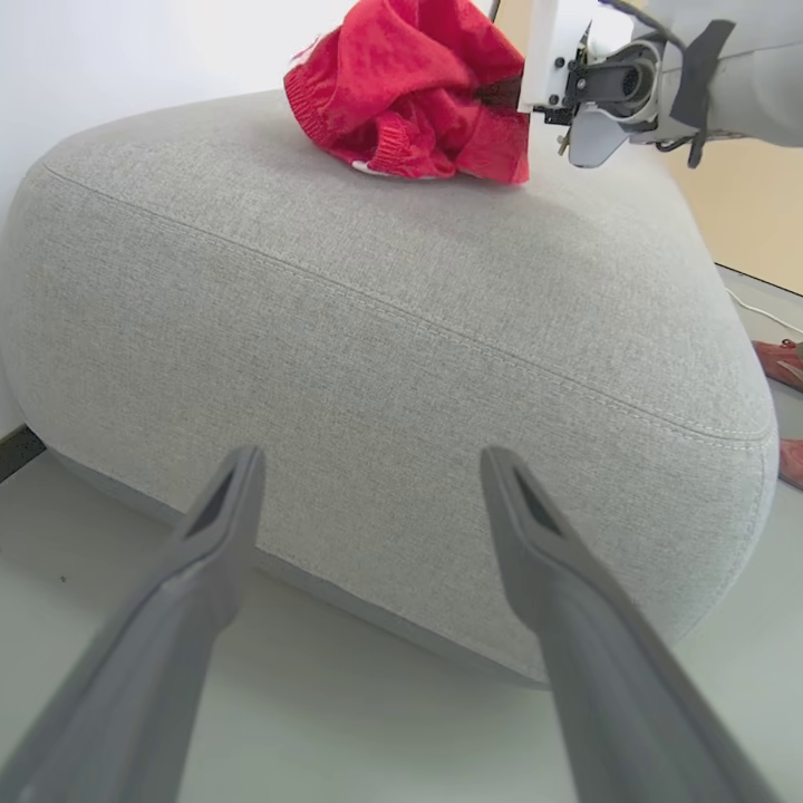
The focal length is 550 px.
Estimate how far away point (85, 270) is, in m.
0.350
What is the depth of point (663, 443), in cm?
29.8
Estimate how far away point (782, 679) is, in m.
0.590
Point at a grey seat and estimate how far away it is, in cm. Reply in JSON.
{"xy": [272, 299], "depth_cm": 32.6}
